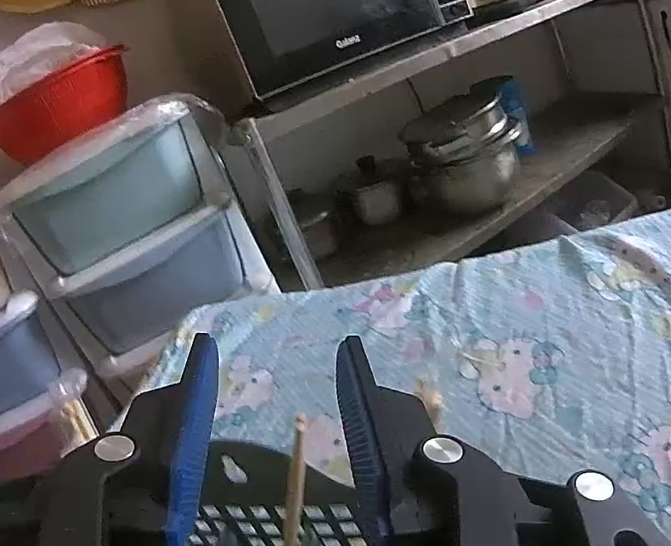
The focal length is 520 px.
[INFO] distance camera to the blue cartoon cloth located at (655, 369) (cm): 34.1
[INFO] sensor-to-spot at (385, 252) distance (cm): 101.1
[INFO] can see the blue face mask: no
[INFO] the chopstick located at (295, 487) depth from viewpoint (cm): 20.3
